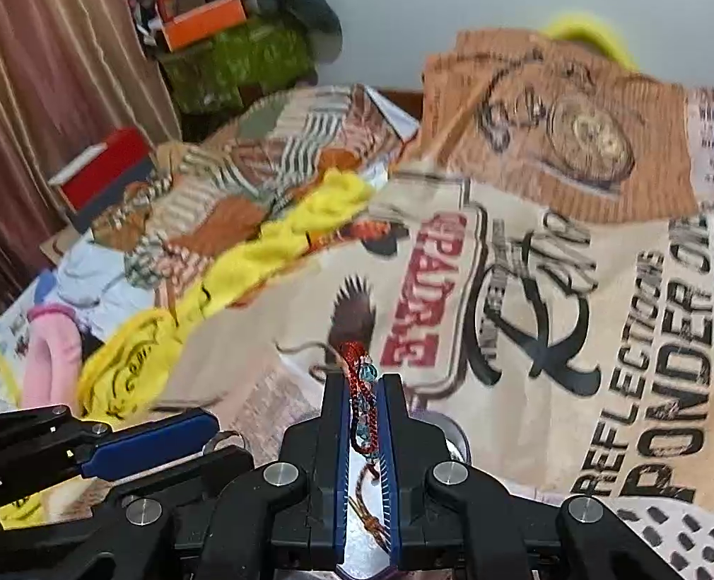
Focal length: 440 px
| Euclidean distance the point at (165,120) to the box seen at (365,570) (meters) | 1.823 |
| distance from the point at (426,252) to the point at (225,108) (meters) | 1.406 |
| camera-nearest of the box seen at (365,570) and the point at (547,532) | point at (547,532) |
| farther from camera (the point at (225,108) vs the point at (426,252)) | point at (225,108) |
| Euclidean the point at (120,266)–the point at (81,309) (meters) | 0.105 |
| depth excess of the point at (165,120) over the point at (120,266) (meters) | 0.898 |
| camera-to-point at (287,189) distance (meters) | 0.860 |
